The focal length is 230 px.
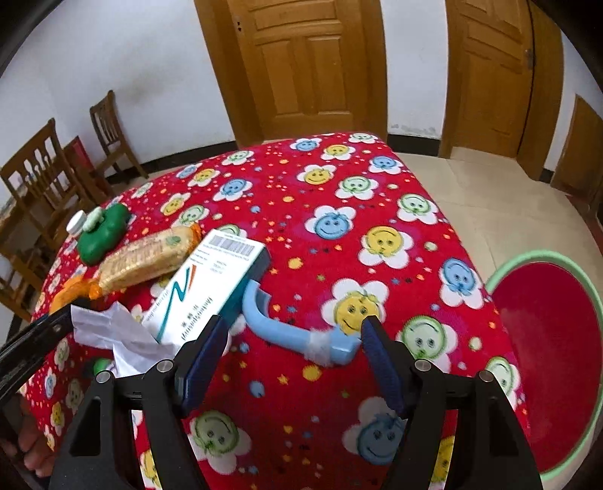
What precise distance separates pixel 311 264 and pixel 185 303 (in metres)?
0.084

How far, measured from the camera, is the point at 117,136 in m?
1.283

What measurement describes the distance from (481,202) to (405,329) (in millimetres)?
1253

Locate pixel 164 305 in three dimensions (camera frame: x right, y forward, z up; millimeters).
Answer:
(-82, 127, -30)

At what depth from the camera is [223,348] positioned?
102 mm

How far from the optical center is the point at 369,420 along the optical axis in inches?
3.51

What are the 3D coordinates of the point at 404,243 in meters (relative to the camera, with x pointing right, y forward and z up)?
(0.075, 0.149, 0.010)

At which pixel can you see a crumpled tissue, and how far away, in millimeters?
[113,335], 86 millimeters

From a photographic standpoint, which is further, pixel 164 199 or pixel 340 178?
pixel 164 199

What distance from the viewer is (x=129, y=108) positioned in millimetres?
1173

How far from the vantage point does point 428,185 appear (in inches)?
40.70

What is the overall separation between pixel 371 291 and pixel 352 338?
41 millimetres

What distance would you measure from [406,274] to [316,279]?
58 millimetres

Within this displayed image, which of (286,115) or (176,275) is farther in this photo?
(286,115)

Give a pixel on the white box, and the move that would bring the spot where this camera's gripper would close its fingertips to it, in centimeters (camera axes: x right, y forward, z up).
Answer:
(211,286), offset (-5.2, 0.2, 2.0)

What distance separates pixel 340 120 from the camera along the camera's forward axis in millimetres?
1345

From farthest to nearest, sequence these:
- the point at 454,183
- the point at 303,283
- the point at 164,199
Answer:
the point at 454,183
the point at 164,199
the point at 303,283

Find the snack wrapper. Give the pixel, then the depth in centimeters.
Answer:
(147,260), 15.1 centimeters

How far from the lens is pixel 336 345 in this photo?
0.324 feet

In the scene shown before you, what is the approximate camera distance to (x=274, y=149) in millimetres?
270

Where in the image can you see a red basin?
(546,339)
